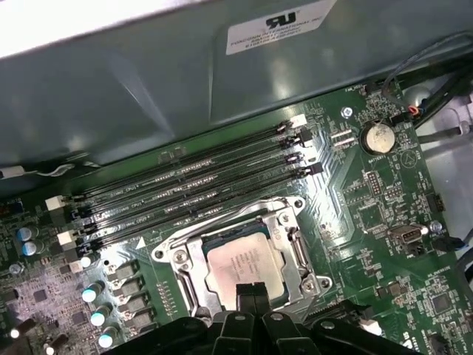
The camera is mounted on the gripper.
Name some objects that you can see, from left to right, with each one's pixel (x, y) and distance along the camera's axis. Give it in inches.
1. silver metal screw: [180, 257]; 7.1 in
2. metal CPU socket bracket: [183, 250]; 7.1 in
3. silver metal screw: [308, 285]; 7.4 in
4. green motherboard: [326, 200]; 7.6 in
5. silver metal screw: [326, 325]; 3.9 in
6. silver metal screw: [346, 112]; 7.7 in
7. black cable: [429, 49]; 6.3 in
8. silver metal screw: [435, 226]; 7.9 in

